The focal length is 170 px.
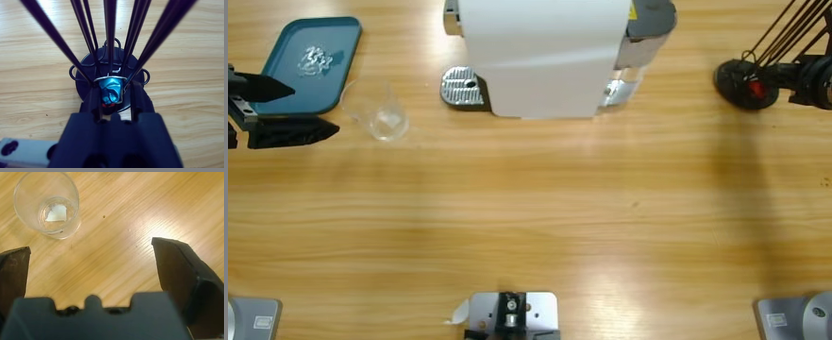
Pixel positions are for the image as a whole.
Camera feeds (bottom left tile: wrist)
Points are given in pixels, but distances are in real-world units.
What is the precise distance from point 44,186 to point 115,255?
140mm

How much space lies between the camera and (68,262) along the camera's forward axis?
0.26m

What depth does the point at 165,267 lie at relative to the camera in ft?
0.37

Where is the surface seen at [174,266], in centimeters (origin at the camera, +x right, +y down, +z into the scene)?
(3.4, 0.6, 10.0)

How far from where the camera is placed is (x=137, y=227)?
0.903 ft

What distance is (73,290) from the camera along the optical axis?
0.26m

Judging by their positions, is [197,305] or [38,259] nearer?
[197,305]

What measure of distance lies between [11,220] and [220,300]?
0.28 metres

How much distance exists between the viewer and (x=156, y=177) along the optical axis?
0.28 metres

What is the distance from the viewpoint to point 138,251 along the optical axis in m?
0.27

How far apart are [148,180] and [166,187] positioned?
2.8 cm

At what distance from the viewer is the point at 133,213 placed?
0.902ft

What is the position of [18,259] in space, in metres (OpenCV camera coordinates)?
(-0.057, 0.002, 0.100)

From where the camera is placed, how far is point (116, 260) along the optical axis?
10.62 inches

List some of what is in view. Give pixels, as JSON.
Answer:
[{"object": "clear tumbler", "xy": [45, 202]}]

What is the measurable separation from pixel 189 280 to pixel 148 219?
0.20 metres

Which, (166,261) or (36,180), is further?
(36,180)
